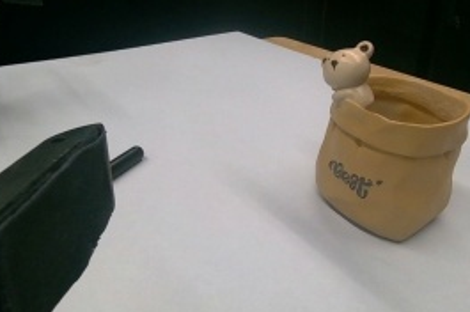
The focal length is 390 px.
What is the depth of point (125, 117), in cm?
37.3
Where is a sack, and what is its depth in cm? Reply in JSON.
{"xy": [392, 160], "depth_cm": 20.7}
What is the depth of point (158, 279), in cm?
19.9
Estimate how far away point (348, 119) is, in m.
0.221
